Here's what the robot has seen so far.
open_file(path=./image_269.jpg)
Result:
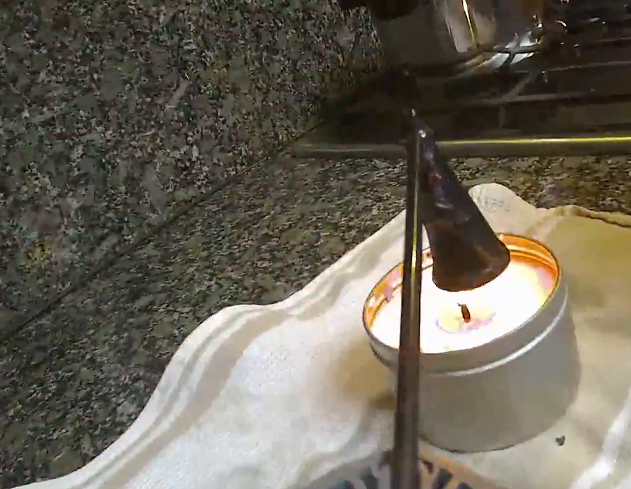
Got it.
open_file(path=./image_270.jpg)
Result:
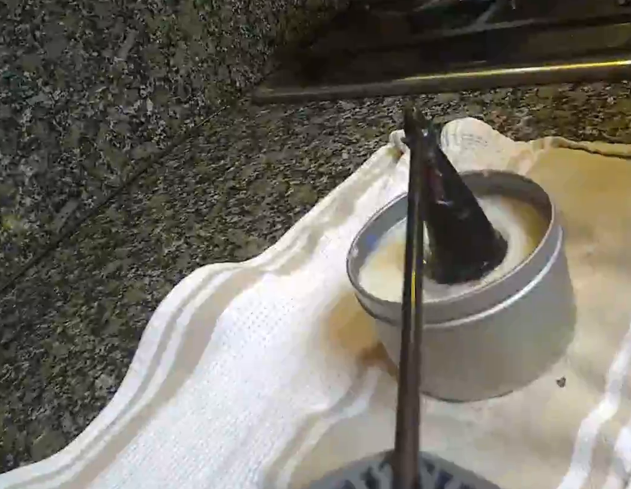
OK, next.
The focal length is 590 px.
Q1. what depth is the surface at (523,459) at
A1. ~17.8 centimetres

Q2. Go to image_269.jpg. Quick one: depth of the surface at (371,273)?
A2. ~35.9 centimetres

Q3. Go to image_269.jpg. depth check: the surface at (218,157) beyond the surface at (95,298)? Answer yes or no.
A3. Yes

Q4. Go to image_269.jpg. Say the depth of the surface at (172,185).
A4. ~60.5 centimetres

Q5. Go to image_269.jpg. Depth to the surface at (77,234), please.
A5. ~54.5 centimetres

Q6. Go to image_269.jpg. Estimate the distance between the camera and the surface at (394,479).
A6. ~9.7 centimetres

